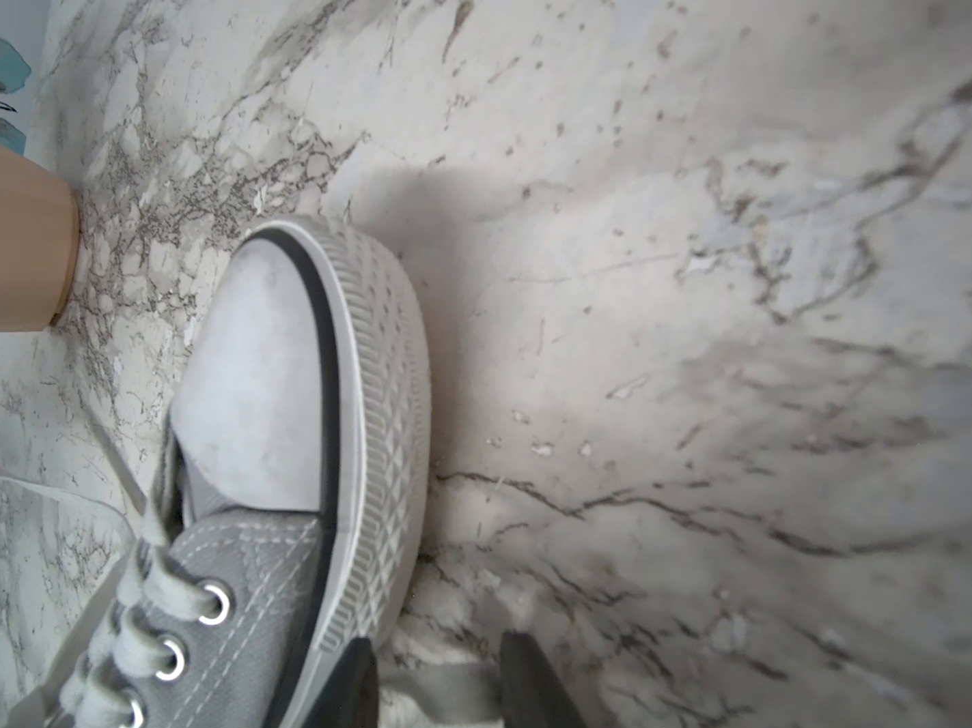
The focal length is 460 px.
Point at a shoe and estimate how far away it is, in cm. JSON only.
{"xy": [267, 567], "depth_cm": 9.4}
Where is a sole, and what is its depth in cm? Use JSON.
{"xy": [380, 345], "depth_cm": 9.4}
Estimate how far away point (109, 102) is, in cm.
30.6
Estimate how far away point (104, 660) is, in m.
0.108
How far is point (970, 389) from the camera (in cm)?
6.4
